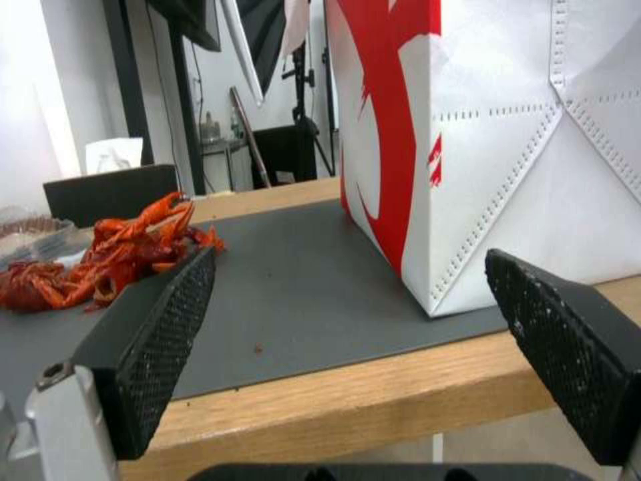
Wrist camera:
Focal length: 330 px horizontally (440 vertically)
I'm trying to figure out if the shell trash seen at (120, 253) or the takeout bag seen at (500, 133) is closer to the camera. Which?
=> the takeout bag
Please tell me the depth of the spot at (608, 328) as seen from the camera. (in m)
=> 0.077 m
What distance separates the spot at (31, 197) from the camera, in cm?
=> 72.1 cm
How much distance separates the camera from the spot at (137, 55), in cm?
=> 95.7 cm
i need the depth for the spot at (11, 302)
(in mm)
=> 312 mm
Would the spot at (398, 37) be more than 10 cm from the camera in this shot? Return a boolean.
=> true
